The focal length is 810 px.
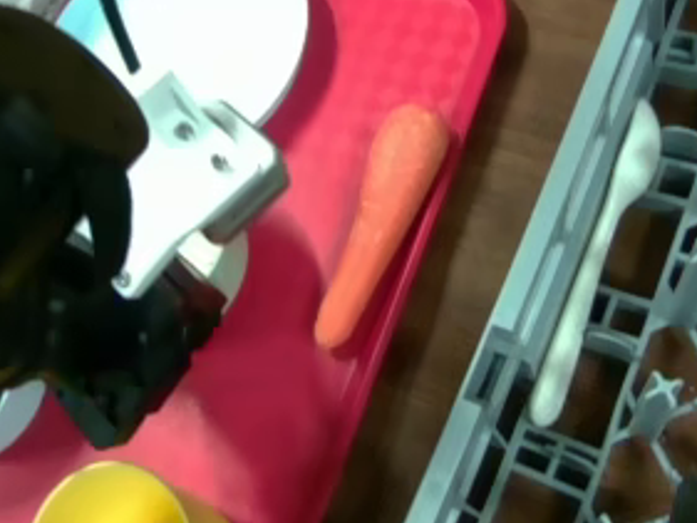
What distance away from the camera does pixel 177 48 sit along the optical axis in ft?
1.656

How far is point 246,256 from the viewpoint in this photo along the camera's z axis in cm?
43.3

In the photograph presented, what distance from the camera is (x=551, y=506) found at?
359 millimetres

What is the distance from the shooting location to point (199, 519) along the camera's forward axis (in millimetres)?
332

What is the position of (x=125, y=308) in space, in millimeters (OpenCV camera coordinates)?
(-82, 17, 290)

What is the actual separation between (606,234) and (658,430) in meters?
0.087

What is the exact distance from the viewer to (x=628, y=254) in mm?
387

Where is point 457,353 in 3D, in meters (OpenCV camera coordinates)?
(0.052, 0.044, 0.397)

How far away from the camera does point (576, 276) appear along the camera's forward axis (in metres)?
0.364

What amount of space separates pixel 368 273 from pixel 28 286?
7.61 inches

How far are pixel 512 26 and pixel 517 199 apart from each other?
108 millimetres

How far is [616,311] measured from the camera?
37.7cm

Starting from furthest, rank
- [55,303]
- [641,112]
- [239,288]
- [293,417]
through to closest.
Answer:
[239,288] > [293,417] > [641,112] > [55,303]

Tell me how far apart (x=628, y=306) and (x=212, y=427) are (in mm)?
209

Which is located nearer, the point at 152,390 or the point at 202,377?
the point at 152,390

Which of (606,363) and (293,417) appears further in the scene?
(293,417)

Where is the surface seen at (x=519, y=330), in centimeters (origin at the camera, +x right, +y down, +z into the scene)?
(6.3, 2.6, 30.9)

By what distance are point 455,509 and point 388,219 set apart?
148 mm

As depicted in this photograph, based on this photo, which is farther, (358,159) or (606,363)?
(358,159)

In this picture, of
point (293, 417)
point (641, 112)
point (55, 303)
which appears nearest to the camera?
point (55, 303)

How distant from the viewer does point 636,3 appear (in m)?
0.329

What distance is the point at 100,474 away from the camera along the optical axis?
1.079ft

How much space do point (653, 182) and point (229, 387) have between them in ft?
0.757
